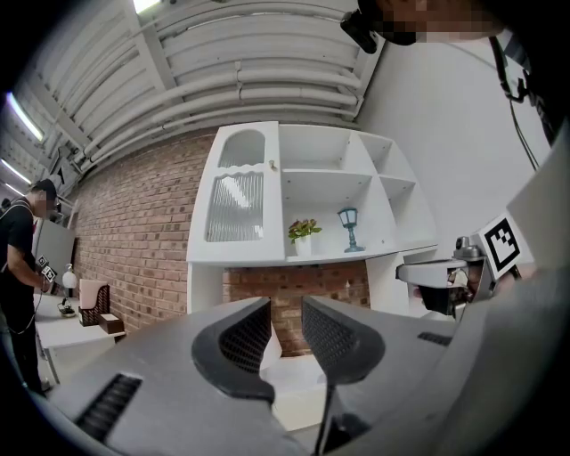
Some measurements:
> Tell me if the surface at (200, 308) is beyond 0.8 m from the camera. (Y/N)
N
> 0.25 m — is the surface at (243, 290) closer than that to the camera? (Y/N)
N
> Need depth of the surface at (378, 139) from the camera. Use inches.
approximately 24.1 in
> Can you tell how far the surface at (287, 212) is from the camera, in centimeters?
approximately 69.0 cm
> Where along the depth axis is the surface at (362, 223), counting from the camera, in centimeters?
approximately 59.5 cm
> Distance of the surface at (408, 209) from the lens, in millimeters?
approximately 574 mm
